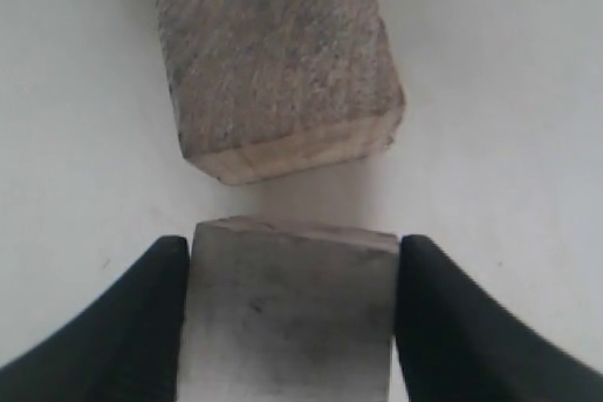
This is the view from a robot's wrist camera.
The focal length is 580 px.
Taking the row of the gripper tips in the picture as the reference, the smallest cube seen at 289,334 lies below it.
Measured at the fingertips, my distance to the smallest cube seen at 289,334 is 18 mm.
